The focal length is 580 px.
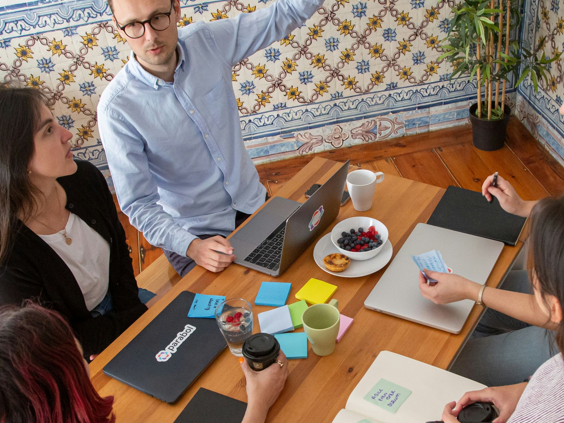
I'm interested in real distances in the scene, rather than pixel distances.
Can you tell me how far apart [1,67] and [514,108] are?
3.02 m

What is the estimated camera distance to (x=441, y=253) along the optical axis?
1.56m

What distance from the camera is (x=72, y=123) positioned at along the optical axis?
3350 millimetres

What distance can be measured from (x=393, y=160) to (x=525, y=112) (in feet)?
2.99

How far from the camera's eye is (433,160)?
3470 mm

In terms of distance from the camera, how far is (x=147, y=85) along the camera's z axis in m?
1.99

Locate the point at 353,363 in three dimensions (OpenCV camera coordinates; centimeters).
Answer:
(16, 34, 131)

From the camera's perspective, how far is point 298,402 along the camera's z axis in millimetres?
1252

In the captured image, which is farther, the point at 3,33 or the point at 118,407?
the point at 3,33

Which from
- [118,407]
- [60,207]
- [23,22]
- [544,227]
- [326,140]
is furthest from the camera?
[326,140]

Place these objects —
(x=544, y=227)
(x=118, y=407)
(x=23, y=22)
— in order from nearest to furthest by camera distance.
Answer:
(x=544, y=227), (x=118, y=407), (x=23, y=22)

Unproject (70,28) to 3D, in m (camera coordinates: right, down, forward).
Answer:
(-1.07, -0.94, 3.08)

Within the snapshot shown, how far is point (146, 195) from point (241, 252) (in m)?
0.48

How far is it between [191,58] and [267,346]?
118cm

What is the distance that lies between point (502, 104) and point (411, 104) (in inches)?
21.9

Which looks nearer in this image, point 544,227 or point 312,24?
point 544,227

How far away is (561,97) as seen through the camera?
3.15 m

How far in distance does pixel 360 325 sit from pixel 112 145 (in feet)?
3.38

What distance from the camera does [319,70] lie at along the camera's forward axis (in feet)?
11.2

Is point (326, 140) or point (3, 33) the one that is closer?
point (3, 33)

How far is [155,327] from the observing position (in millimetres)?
1481

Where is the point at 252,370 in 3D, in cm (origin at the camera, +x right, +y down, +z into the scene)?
(-6, 35, 128)

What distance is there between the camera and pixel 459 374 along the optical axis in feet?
5.22
